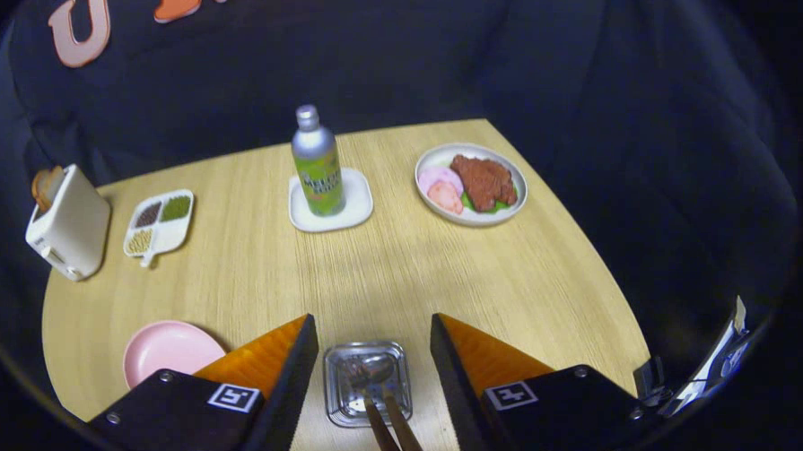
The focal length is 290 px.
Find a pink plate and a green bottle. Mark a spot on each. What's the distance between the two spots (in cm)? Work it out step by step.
Pink plate: pixel (170, 345), depth ≈ 28.5 cm
Green bottle: pixel (313, 143), depth ≈ 36.2 cm
Difference across the image ≈ 37.2 cm
Depth difference = 36.2 - 28.5 = 7.7 cm
Total distance = √(difference across the image² + depth difference²) = √(37.2² + 7.7²) = 38.0 cm
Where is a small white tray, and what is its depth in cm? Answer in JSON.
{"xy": [170, 230], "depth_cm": 43.5}
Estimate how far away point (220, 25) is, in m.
0.387
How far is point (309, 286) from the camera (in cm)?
37.4
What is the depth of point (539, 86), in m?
0.610
